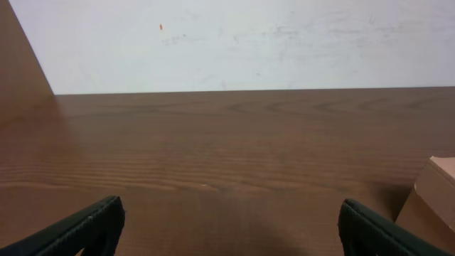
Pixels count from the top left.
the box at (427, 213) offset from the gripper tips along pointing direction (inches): 3.6
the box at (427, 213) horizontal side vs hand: right
